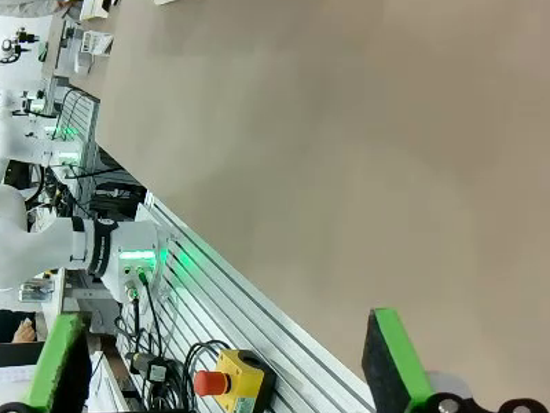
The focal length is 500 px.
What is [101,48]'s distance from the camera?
2.075m

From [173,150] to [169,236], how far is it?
0.399 metres

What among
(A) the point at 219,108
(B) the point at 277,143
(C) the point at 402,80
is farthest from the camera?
(A) the point at 219,108

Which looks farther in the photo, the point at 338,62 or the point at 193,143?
the point at 193,143

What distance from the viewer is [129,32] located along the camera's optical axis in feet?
3.265

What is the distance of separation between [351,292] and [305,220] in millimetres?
84

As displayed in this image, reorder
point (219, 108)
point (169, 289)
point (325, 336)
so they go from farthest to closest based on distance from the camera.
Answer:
1. point (169, 289)
2. point (219, 108)
3. point (325, 336)

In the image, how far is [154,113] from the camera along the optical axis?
797mm

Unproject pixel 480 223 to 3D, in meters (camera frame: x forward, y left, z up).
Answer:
(0.291, -0.128, -0.011)

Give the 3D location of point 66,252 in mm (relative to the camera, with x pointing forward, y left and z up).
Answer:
(973, 433, -98)

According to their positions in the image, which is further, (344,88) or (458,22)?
(344,88)

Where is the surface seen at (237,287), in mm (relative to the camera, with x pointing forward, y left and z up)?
(810, 61, -132)

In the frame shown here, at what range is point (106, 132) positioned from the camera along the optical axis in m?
1.043

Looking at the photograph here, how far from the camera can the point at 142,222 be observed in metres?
1.114

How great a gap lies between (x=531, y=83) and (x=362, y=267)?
0.182 metres

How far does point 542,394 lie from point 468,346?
0.196 feet

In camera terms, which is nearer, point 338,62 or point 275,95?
point 338,62

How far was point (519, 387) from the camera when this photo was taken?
252 millimetres

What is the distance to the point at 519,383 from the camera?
252 mm

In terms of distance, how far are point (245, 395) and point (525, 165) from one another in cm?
53.3

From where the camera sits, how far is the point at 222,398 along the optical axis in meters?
0.678

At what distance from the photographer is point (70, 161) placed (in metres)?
2.085

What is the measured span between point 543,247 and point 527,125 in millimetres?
71
